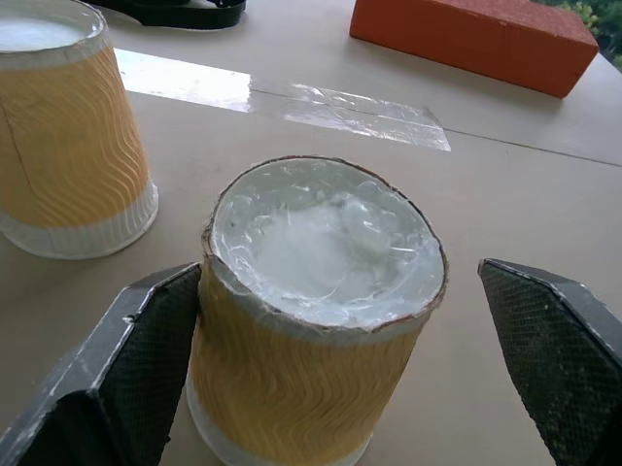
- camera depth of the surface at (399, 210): 0.10 metres.
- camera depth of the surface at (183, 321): 0.09 metres.
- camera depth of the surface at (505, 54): 0.38 metres.
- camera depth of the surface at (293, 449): 0.10 metres.
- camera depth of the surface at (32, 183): 0.13 metres.
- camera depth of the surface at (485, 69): 0.39 metres.
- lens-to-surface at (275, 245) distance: 0.09 metres.
